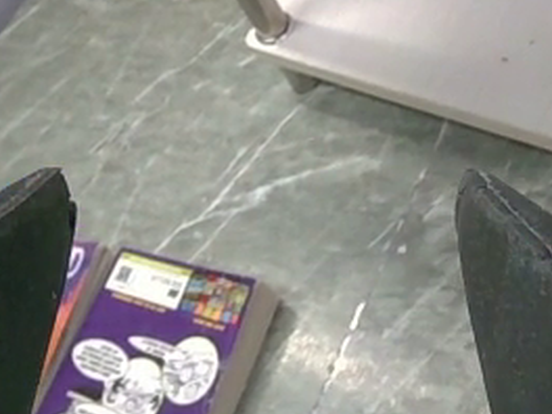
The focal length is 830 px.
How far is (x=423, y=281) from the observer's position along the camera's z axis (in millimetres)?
531

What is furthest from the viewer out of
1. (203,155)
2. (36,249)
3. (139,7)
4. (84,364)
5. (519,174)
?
(139,7)

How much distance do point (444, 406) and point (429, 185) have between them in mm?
146

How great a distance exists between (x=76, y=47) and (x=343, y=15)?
0.32m

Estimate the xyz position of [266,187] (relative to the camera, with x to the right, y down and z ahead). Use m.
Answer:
(-0.007, -0.016, 0.614)

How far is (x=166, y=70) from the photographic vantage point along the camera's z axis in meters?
0.72

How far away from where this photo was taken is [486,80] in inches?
19.77

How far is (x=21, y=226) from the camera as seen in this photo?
0.12m

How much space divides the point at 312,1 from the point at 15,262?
0.50m

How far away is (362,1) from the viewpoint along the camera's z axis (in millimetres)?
574

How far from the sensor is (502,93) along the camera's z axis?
49.4 cm

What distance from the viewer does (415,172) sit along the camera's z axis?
0.57 metres

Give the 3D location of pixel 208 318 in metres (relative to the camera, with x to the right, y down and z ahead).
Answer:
(-0.044, 0.071, 0.552)

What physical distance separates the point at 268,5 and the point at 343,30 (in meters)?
0.06

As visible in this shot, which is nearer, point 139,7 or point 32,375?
point 32,375

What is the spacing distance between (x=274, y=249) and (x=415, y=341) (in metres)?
0.12

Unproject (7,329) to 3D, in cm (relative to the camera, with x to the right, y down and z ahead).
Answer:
(-3.8, 1.7, 12.1)

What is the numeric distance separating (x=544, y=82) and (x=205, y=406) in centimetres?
28.4

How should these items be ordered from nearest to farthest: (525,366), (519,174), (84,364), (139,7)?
(525,366), (519,174), (84,364), (139,7)

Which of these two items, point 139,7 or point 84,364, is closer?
point 84,364

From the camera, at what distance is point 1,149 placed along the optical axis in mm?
756

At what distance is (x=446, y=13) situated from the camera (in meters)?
0.54

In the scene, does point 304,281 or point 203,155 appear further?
point 203,155
